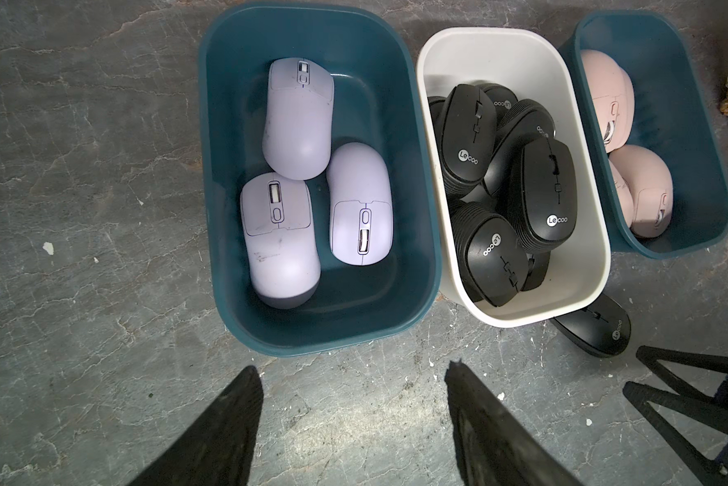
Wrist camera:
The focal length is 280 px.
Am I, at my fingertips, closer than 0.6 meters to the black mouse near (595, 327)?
yes
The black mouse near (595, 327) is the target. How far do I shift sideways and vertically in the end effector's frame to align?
right: 9.9 inches and down: 5.1 inches
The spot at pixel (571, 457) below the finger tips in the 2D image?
yes
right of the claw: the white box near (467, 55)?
yes
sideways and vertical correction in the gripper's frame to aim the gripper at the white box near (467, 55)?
right: 4.4 inches and up: 4.2 inches
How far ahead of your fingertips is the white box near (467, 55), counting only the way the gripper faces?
10.0 inches
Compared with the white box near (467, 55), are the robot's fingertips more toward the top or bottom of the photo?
bottom
